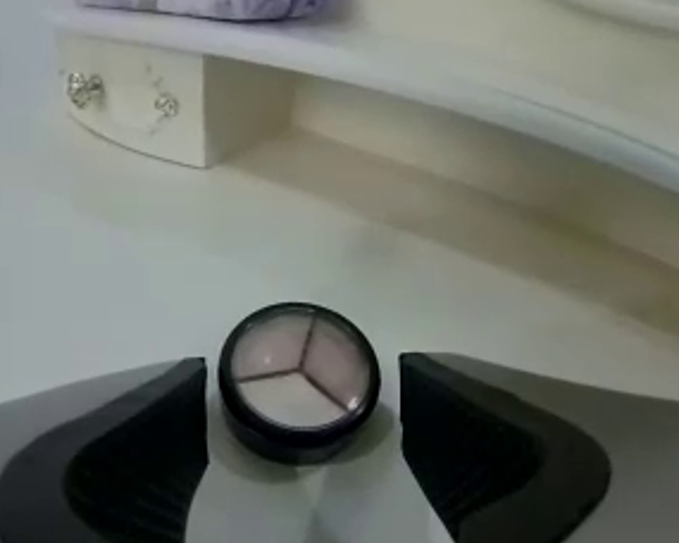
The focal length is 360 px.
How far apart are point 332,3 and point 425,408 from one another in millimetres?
221

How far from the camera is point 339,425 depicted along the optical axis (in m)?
0.099

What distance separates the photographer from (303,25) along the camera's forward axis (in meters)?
0.163

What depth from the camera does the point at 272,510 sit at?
0.095 meters

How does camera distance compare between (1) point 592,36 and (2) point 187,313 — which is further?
(1) point 592,36

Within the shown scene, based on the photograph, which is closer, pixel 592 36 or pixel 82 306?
pixel 82 306

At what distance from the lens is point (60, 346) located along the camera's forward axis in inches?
4.36

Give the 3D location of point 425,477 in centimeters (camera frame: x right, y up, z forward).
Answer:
(2.2, -5.2, 8.8)

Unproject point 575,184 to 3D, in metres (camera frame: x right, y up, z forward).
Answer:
(0.160, 0.051, 0.218)

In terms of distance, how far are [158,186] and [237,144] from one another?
60 millimetres

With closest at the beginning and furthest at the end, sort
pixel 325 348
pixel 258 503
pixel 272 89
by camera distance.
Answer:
pixel 258 503 → pixel 325 348 → pixel 272 89

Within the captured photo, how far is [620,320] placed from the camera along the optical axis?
0.565 feet

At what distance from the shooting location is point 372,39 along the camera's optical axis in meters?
0.168

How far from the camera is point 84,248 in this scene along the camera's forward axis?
144 millimetres

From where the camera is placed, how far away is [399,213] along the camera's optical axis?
0.209m

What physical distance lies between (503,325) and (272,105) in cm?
19.9

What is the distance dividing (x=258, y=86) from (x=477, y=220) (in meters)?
0.164

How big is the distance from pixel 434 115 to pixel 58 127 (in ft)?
0.926

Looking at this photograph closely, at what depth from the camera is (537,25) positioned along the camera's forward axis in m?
0.169

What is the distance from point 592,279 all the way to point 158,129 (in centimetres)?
27.3

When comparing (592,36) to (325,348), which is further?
(592,36)

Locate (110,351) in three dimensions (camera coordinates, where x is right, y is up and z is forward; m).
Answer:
(-0.079, -0.032, 0.115)

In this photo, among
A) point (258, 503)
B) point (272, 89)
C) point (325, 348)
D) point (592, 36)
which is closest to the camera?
point (258, 503)
